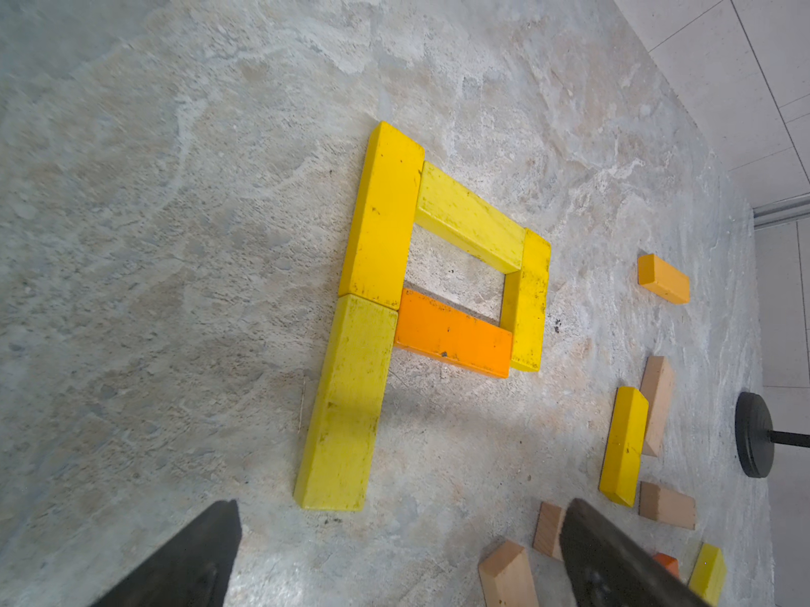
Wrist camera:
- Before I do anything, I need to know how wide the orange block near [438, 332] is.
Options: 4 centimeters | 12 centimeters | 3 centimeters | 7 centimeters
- 3 centimeters
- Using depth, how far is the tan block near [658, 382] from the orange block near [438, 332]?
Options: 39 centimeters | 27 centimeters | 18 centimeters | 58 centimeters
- 27 centimeters
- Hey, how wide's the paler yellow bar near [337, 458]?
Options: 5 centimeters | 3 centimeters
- 3 centimeters
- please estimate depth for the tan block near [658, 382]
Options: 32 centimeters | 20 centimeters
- 32 centimeters
